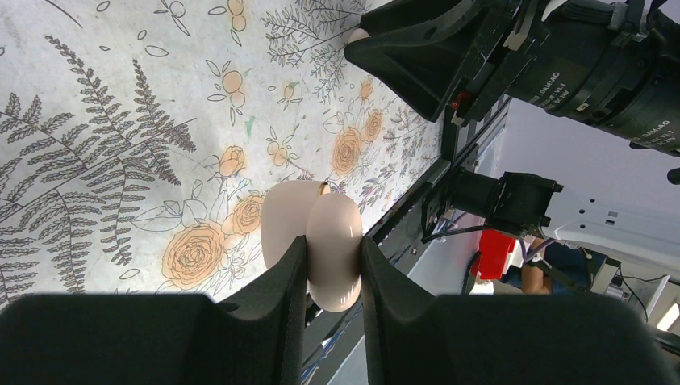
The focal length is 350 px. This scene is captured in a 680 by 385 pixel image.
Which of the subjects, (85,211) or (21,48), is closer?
(21,48)

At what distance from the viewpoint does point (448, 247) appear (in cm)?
67.9

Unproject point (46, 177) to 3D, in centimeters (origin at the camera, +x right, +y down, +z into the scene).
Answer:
(-11.2, -0.6, 13.1)

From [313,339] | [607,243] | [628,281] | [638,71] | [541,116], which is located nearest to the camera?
[638,71]

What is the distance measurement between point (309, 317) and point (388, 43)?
245 millimetres

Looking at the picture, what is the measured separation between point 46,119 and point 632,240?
51.3 centimetres

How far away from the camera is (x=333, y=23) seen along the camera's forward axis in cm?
23.4

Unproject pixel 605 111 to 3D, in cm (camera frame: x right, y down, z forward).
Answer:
(14.0, -4.3, 18.1)

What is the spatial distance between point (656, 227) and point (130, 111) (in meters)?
0.499

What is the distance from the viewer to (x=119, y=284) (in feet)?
0.547

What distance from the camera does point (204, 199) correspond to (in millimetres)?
192

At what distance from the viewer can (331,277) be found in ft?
0.437

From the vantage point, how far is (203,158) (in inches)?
7.25

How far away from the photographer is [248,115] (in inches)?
7.83

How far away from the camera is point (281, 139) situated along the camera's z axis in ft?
0.744

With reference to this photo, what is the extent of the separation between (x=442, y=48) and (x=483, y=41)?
31 millimetres

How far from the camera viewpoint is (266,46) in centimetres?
19.5

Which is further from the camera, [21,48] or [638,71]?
[638,71]

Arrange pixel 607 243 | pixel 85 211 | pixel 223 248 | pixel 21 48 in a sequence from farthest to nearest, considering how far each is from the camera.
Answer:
pixel 607 243 → pixel 223 248 → pixel 85 211 → pixel 21 48

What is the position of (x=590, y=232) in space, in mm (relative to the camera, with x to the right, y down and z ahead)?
(300, 47, 409)

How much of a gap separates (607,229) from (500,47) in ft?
1.148

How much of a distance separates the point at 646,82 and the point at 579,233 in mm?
304
